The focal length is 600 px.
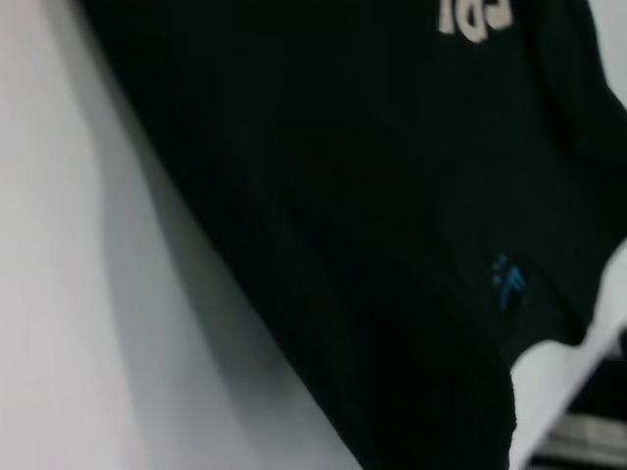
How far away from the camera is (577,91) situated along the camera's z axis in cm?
46.2

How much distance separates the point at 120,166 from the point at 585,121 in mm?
378

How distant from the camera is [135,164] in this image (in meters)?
0.23

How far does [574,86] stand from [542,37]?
55mm

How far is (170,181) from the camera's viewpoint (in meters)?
0.24

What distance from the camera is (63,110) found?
206 millimetres

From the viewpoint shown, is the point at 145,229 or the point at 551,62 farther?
the point at 551,62

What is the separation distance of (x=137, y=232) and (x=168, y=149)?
0.120ft

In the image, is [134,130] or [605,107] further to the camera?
[605,107]

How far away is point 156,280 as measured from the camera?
0.746 ft

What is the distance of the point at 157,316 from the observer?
0.23 metres

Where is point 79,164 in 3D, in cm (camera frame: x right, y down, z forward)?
(-7.9, -2.6, 20.9)

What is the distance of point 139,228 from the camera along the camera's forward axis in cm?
22.4

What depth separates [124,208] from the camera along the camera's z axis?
220 millimetres

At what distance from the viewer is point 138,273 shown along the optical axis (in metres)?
0.22

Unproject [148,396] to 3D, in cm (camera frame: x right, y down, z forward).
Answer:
(-5.8, 5.8, 22.1)

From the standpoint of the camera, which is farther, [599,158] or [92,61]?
[599,158]

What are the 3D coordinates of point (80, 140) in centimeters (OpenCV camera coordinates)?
(-7.9, -3.4, 21.0)

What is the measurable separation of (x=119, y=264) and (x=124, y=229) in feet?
0.04
